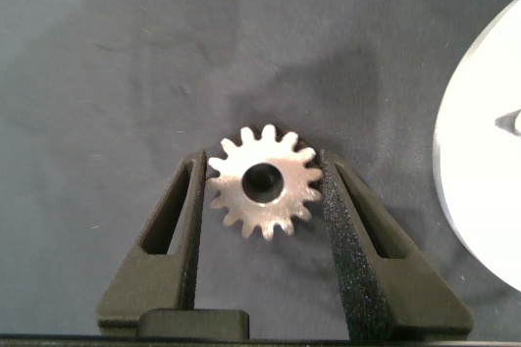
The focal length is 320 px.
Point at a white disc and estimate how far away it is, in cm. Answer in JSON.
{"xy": [490, 180], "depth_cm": 12.0}
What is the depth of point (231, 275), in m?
0.149
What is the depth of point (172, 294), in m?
0.067
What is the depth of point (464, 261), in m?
0.135
